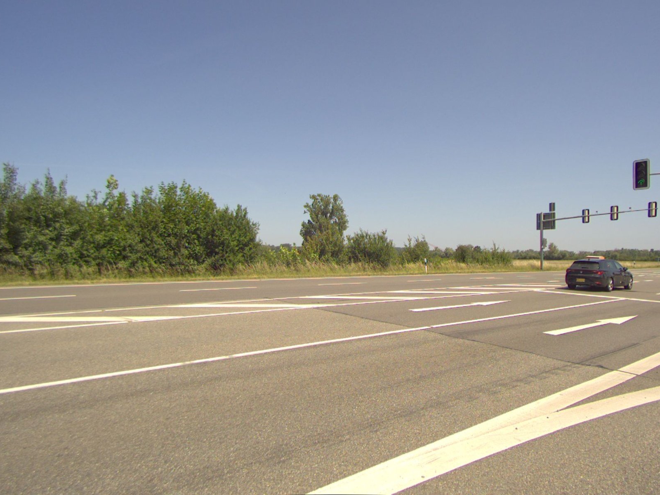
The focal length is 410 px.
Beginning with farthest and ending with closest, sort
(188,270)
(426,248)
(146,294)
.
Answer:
(426,248)
(188,270)
(146,294)

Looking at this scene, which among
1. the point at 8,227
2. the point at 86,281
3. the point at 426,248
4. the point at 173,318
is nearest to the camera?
the point at 173,318

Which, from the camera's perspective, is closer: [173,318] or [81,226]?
[173,318]

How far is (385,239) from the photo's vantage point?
3077 cm

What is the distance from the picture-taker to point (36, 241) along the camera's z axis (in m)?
17.6

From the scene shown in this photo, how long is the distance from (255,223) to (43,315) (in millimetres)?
17580

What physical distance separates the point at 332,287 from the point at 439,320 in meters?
6.98

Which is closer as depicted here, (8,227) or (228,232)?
(8,227)

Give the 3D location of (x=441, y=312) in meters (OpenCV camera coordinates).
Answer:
(2.71, 1.51, 9.75)

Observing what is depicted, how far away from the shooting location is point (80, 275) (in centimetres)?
1775

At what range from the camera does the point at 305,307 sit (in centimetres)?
1030

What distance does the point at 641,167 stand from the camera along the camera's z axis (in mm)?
18707

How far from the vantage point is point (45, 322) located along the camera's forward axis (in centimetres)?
776

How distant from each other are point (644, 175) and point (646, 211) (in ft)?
76.4

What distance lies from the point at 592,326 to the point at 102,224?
19.8 m

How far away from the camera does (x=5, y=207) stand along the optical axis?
1697 centimetres

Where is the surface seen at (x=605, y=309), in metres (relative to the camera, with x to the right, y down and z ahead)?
(7.46, 1.63, 10.85)

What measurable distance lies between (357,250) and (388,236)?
2.57 meters

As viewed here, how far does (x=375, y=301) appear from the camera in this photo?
1154cm

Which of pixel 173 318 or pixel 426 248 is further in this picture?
pixel 426 248

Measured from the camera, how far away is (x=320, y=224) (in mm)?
31278

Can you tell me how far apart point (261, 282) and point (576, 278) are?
13715mm

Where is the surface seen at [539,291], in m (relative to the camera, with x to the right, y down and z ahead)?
(8.15, 1.65, 15.60)
